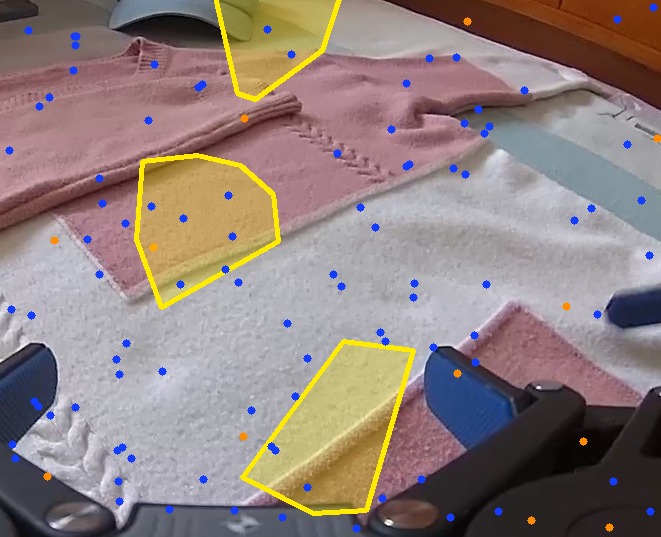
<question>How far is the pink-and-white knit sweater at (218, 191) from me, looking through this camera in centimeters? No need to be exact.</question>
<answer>29cm.</answer>
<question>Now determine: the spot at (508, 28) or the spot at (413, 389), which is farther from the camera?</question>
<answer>The spot at (508, 28).</answer>
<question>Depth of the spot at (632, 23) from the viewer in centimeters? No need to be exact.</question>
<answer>65cm.</answer>
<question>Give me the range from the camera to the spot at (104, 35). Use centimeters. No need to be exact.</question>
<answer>48cm.</answer>
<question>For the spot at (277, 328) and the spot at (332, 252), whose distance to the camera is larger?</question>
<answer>The spot at (332, 252).</answer>
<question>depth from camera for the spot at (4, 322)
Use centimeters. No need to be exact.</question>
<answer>19cm.</answer>
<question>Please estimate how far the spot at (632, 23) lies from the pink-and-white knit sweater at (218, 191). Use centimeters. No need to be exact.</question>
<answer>67cm.</answer>
